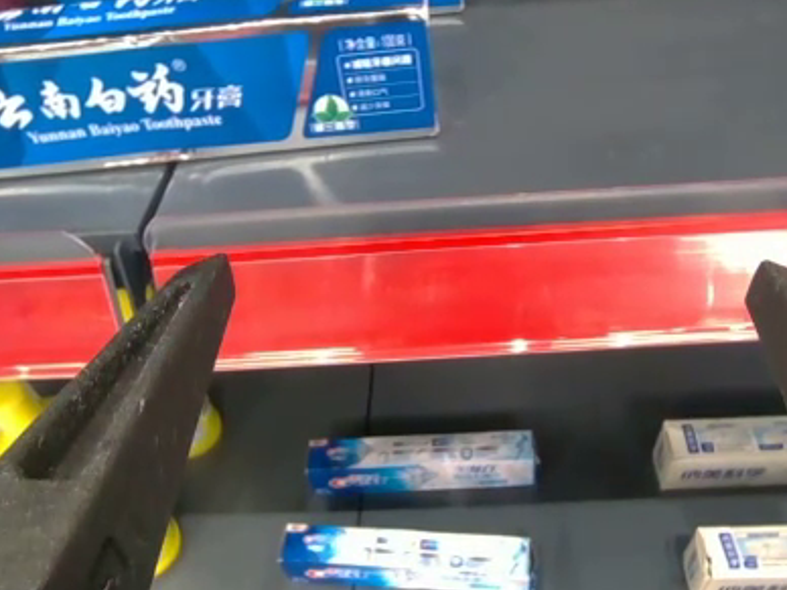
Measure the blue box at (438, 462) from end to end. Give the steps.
Physical size ≈ 20.8 cm
Opposite edges: (307, 468), (534, 458)
Size in the image = sqrt((534 - 307)^2 + (468 - 458)^2) = 227 px
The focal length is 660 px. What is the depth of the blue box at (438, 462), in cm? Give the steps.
Distance from the camera = focal length * physical size / size in the image = 660 * 20.8 / 227 = 60.5 cm
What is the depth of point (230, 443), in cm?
66.3
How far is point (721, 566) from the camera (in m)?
0.502
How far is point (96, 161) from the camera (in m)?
0.235
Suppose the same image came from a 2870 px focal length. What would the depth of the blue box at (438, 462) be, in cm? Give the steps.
Distance from the camera = focal length * physical size / size in the image = 2870 * 20.8 / 227 = 263.0 cm
